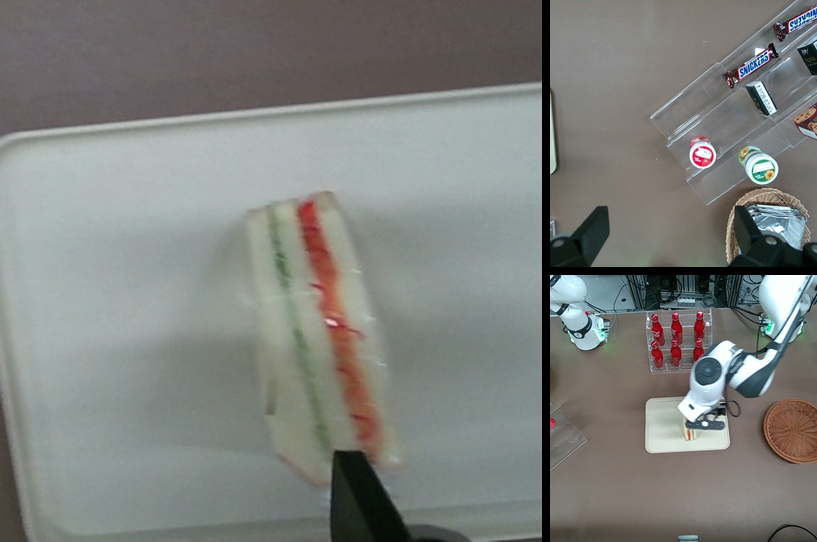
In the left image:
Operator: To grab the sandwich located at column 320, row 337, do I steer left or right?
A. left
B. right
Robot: B
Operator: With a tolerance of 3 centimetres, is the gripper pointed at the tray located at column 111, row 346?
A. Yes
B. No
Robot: B
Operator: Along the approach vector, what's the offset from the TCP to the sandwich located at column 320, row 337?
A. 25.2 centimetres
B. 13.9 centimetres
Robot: B
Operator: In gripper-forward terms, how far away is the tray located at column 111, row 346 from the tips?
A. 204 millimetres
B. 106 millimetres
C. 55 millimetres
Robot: A
